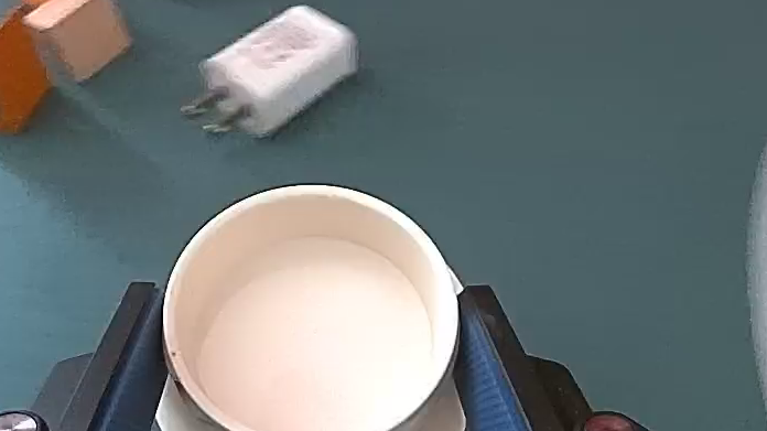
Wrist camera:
Hey, how wide's the charger located at (294, 57)? ~3.3 cm.
How long would the charger located at (294, 57) be if I held it up to a ruler? ~6.1 cm.
Depth of the charger located at (294, 57) from the viewer? ~22.6 cm.
What's the camera depth reading for the white round lid-like cup located at (306, 306)? ~12.2 cm.
